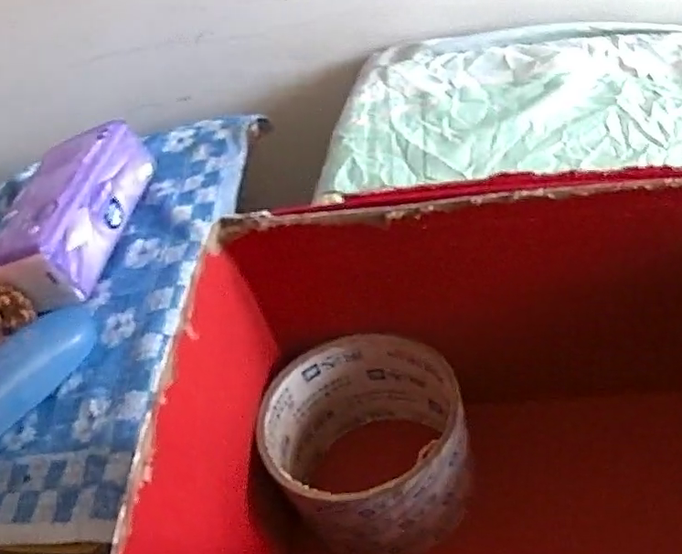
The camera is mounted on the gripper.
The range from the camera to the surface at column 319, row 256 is 255 millimeters.
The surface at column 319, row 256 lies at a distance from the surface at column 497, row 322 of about 77 millimeters.
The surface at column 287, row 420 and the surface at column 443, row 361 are 72 millimeters apart.
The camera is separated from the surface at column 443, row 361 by 290 millimeters.
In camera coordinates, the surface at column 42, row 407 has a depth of 423 millimeters.
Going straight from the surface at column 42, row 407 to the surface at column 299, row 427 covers 225 millimeters.
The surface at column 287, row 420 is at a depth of 285 millimeters.
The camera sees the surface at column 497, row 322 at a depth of 269 millimeters.
